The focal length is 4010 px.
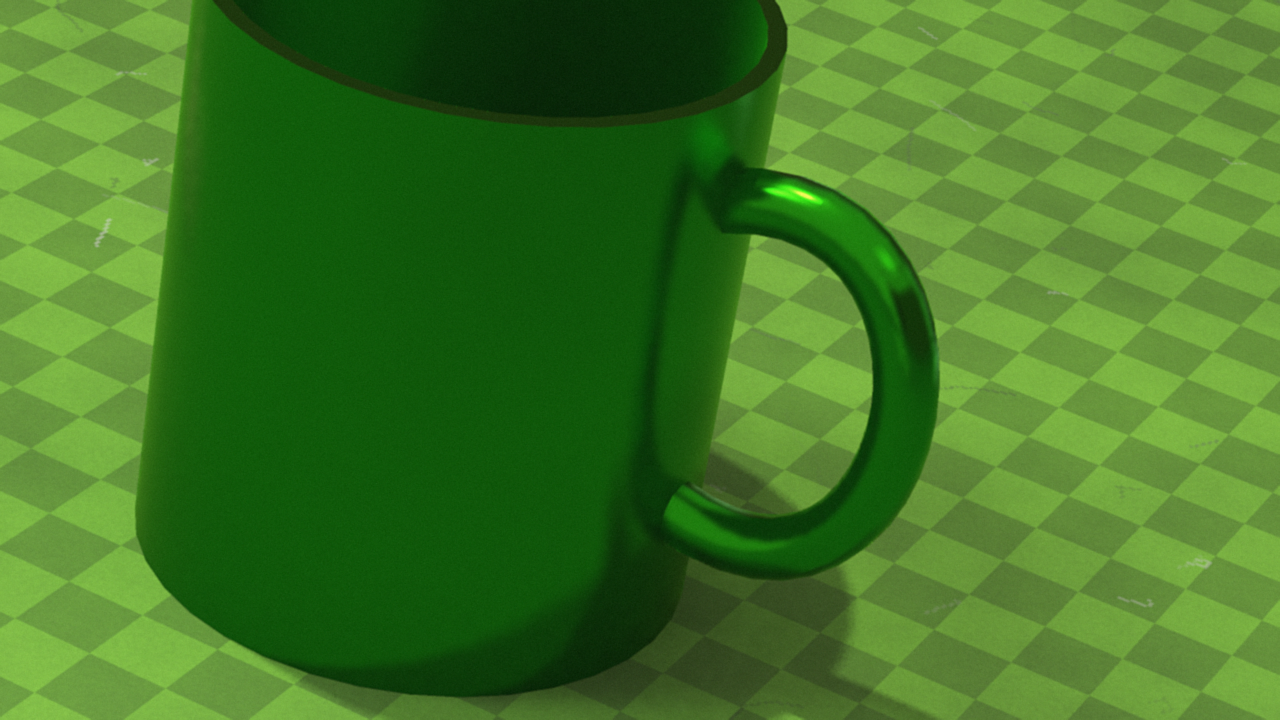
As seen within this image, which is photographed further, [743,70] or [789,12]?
[789,12]

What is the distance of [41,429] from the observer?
0.65 m

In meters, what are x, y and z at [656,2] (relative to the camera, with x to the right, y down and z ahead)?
(0.003, -0.056, 0.623)

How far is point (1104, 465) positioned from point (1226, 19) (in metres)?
0.21

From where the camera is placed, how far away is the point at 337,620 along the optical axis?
0.59 metres

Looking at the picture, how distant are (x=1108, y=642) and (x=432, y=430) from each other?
0.13m

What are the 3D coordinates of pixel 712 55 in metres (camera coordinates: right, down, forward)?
(0.011, -0.047, 0.616)

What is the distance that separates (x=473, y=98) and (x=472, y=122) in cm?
9.2

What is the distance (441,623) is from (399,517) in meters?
0.02

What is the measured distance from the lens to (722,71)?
61.3cm

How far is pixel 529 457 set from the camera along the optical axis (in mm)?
579

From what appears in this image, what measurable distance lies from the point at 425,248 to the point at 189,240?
0.148ft

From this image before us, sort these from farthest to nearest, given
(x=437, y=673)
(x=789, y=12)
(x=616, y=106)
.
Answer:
(x=789, y=12), (x=616, y=106), (x=437, y=673)

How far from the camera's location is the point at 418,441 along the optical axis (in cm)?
57.5

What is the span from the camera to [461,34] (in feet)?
2.09

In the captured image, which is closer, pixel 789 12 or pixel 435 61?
pixel 435 61

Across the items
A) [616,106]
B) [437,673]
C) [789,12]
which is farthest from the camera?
[789,12]

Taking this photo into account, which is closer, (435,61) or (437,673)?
(437,673)

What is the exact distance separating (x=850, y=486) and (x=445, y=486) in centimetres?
6.0

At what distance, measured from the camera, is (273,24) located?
2.028 ft

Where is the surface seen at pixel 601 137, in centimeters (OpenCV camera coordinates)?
(-0.5, -3.1, 55.5)

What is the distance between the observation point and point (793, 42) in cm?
82.4

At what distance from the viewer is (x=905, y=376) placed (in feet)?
1.89
